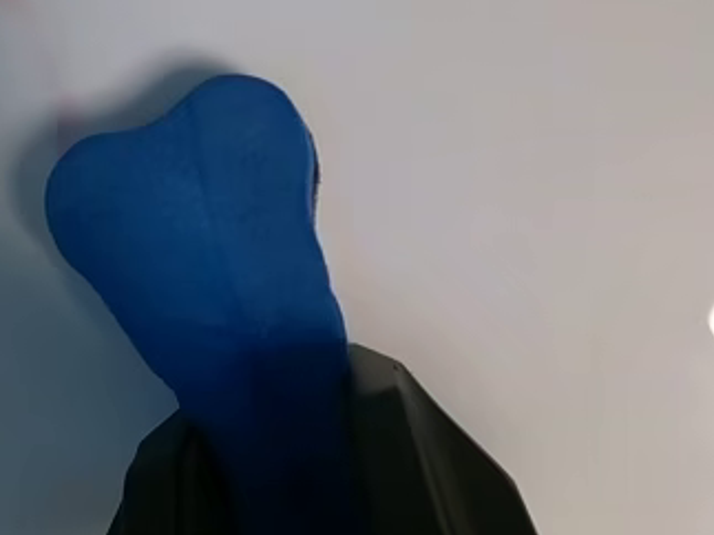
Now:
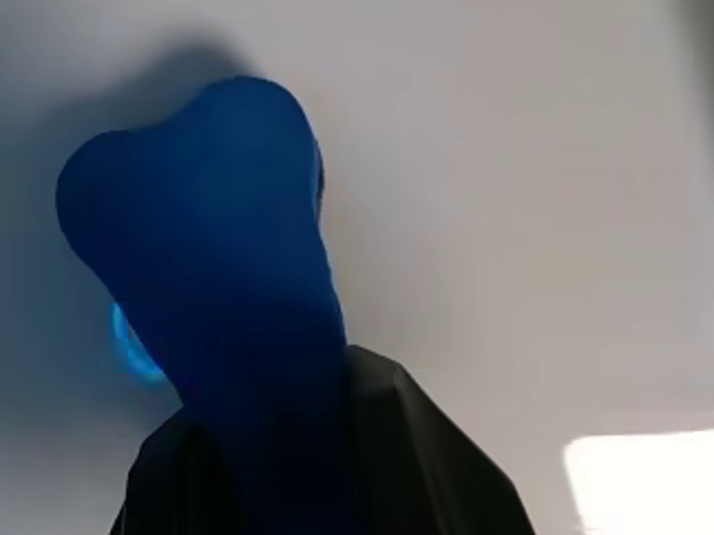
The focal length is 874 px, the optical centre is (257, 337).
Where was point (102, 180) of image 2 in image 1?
moved
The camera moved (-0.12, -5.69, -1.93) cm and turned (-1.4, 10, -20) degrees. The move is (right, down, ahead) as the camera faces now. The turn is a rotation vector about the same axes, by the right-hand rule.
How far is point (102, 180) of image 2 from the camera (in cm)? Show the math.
In image 1: it moved, so can't triangulate
Depth by eye ≈ 12.0 cm
